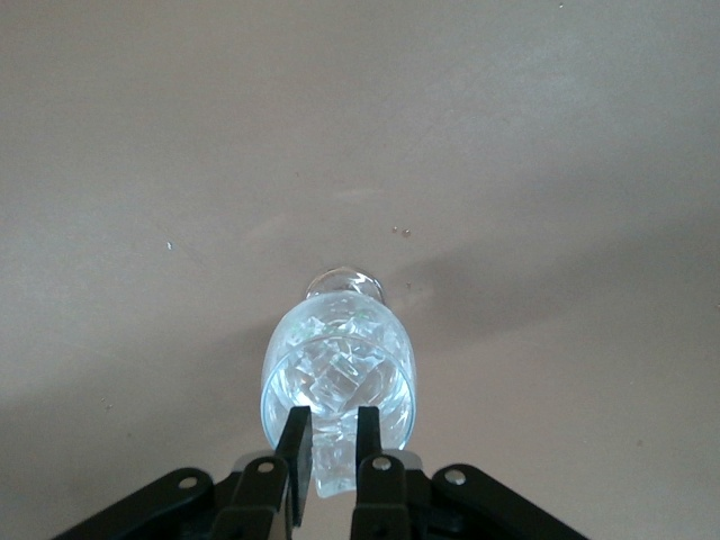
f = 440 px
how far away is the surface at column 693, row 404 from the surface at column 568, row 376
Around 121 mm
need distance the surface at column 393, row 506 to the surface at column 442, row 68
Around 339 mm
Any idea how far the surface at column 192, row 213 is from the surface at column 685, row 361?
Around 450 mm
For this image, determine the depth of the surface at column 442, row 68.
Around 349 mm
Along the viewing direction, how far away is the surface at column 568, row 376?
Around 386 mm
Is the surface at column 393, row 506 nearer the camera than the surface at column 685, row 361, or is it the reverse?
The surface at column 393, row 506
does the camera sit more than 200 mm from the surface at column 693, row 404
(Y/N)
Y
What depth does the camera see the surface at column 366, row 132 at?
Around 354 mm
